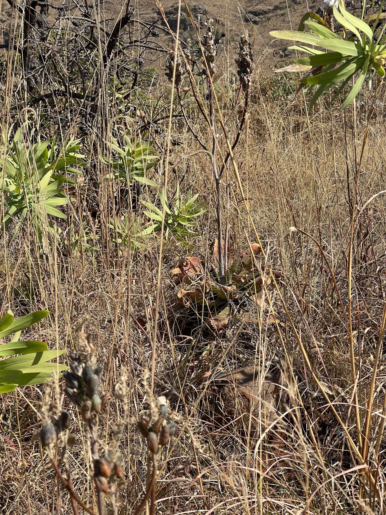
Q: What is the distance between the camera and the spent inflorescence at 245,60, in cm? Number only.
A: 180.0
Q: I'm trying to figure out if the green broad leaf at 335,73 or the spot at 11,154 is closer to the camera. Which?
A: green broad leaf at 335,73
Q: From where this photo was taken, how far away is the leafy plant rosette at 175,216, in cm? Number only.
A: 214.7
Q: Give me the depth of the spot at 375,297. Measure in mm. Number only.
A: 1810
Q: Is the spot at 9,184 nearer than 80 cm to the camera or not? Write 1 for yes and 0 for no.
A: 0
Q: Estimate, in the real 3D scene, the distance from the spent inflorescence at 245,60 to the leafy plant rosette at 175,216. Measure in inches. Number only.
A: 21.6
